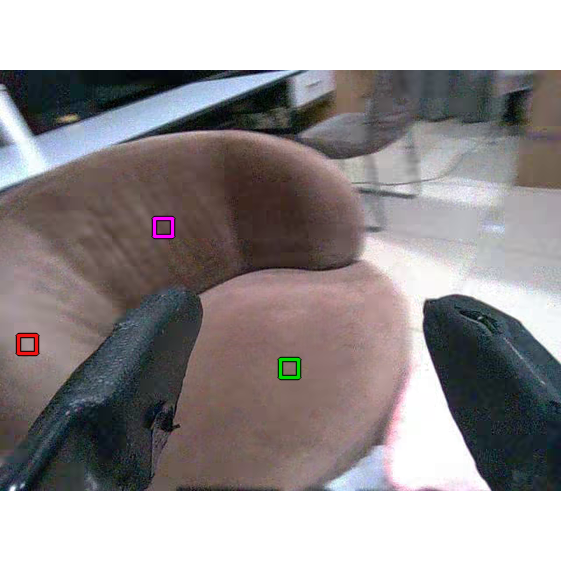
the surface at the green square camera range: 0.614 m
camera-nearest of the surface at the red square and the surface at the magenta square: the surface at the red square
